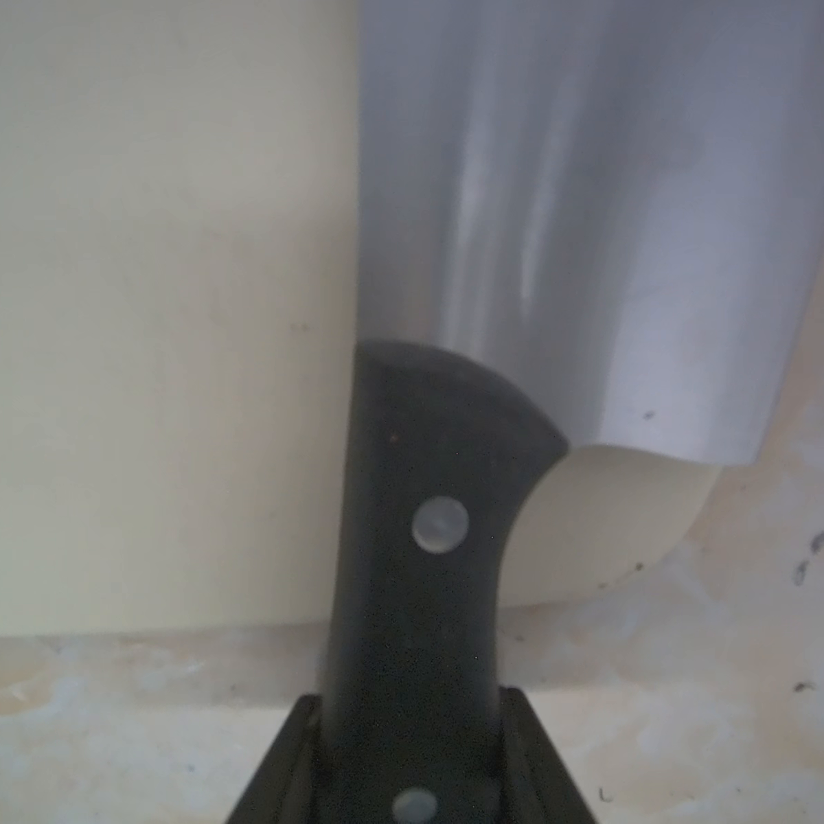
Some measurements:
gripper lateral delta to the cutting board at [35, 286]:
5.2 centimeters left
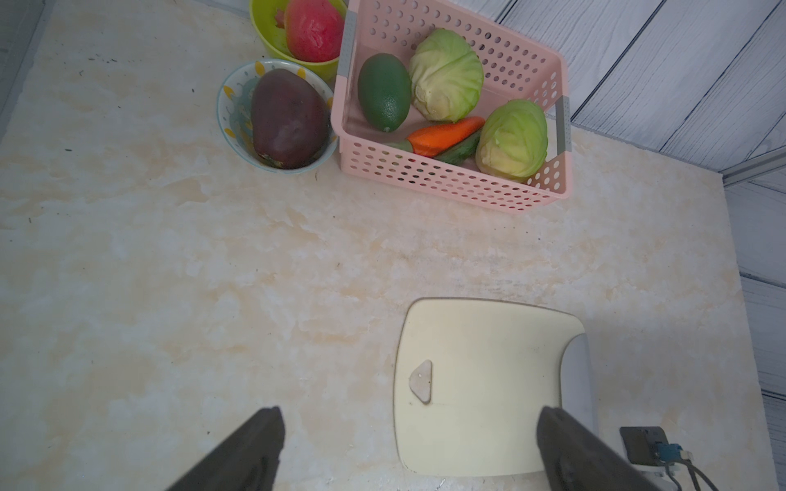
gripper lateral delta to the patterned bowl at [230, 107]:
17.0 centimeters left
